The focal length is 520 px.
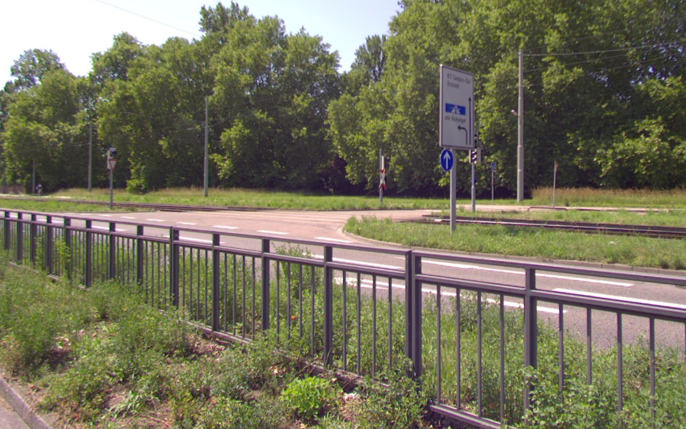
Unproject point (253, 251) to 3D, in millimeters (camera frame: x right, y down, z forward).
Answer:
(-2124, 851, 12632)

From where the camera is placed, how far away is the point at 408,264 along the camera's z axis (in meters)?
10.8

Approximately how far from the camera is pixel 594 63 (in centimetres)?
4499

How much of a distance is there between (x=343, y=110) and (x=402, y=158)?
30.9ft

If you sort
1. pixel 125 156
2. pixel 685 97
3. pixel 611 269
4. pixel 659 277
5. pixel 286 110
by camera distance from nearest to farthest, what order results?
pixel 659 277
pixel 611 269
pixel 685 97
pixel 125 156
pixel 286 110

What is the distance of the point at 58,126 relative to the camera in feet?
269

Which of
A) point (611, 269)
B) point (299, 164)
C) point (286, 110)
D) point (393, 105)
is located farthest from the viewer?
point (286, 110)

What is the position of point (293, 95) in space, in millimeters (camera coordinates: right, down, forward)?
(-6628, -15565, 69502)

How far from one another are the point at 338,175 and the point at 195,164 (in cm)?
1817

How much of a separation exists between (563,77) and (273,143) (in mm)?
48168

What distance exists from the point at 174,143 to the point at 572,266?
61.7 metres

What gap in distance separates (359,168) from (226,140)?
1851 centimetres

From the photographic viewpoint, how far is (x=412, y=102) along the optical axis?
4768 cm

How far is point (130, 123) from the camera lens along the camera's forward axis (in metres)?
68.2

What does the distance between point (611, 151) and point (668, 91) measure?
21.9ft

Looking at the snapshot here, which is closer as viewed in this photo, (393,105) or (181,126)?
(393,105)

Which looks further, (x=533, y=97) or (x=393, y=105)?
(x=393, y=105)

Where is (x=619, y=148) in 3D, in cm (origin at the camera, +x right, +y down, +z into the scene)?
(2009, -464, 3613)

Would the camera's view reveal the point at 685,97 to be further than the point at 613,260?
Yes

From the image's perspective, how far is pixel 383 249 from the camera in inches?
533

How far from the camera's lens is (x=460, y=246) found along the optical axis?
12.4 meters

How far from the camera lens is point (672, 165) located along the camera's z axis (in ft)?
115

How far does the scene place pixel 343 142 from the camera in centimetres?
5369
